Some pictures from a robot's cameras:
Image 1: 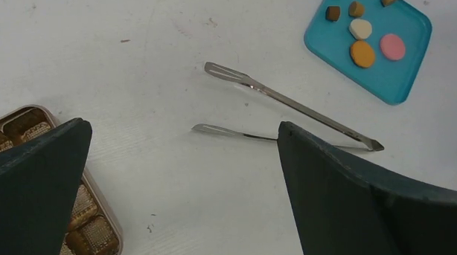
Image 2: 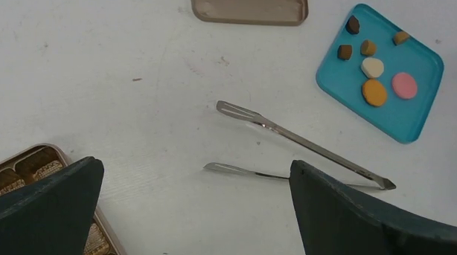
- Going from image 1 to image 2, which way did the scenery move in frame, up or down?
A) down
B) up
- A
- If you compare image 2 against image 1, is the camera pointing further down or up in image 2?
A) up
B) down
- A
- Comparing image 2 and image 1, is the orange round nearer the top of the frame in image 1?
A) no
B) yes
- B
